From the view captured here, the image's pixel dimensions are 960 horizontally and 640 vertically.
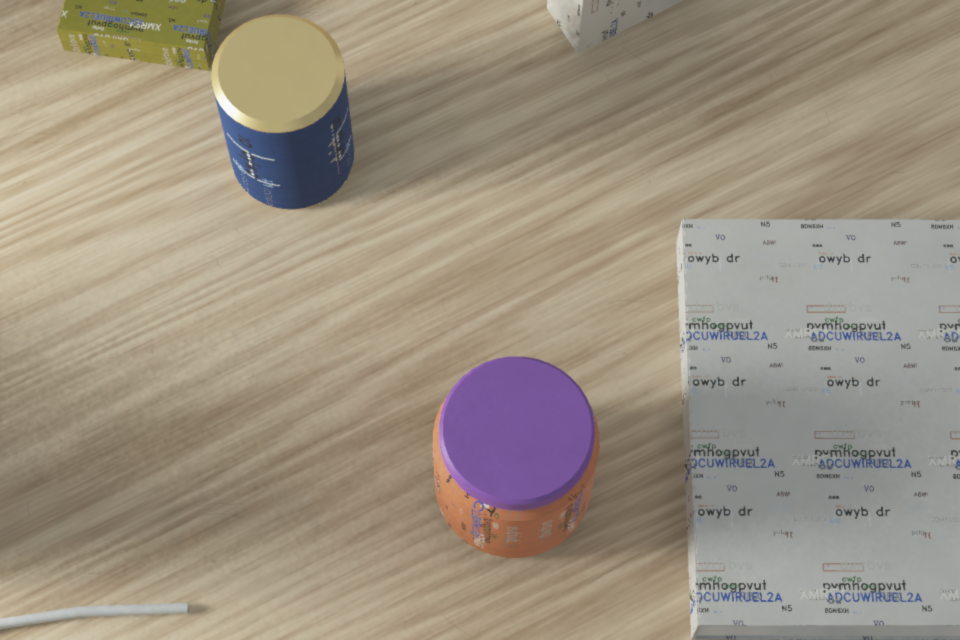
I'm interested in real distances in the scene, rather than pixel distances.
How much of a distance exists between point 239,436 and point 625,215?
26.4 cm

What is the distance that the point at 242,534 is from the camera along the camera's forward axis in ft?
3.75

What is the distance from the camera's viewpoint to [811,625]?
1.09 meters

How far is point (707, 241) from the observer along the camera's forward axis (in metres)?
1.17

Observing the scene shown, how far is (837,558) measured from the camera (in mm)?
1103

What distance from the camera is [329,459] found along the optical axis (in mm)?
1158

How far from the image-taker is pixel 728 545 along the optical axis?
3.626 ft

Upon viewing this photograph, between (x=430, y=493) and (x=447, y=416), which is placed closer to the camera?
(x=447, y=416)

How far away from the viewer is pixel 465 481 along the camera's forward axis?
1050 mm

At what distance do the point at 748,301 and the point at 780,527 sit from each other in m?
0.13

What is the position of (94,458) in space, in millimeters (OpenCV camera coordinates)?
(-219, 79, 1158)

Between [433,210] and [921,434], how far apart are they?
314 mm

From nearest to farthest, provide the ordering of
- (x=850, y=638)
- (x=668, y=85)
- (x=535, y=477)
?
(x=535, y=477) < (x=850, y=638) < (x=668, y=85)

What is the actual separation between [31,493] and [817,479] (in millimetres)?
440

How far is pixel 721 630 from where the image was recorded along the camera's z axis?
43.67 inches

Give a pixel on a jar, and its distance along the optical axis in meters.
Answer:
(515, 456), 1.054 meters

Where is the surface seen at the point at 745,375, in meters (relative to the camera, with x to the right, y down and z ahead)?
(0.149, 0.031, 1.141)

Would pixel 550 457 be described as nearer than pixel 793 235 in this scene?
Yes
